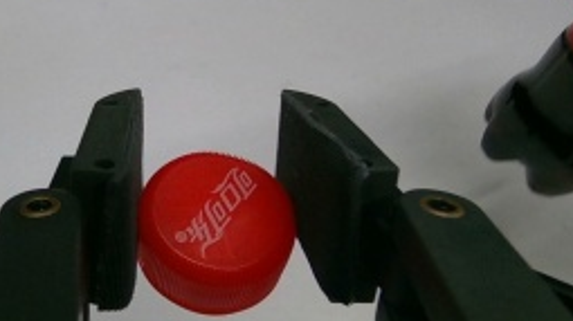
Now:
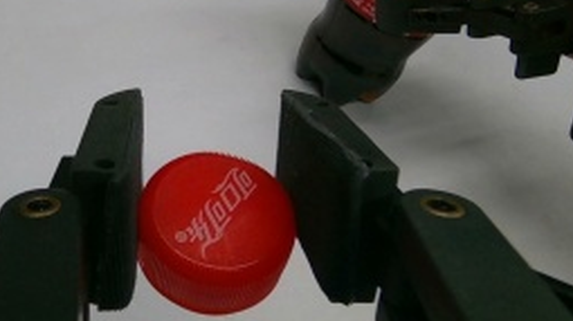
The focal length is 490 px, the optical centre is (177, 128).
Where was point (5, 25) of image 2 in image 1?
out of view
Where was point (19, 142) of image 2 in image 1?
out of view
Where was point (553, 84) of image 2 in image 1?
hidden
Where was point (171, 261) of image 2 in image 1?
on the gripper
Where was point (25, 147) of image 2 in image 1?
out of view
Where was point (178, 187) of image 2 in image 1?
on the gripper
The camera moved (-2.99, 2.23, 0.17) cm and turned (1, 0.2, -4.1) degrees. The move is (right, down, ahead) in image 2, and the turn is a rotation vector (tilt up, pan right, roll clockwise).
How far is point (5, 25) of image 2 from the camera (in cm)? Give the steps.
Same point in image 1: out of view, so can't triangulate
Depth by eye: about 27.9 cm
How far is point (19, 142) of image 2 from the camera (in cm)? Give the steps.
Same point in image 1: out of view, so can't triangulate
Depth by eye: about 23.2 cm
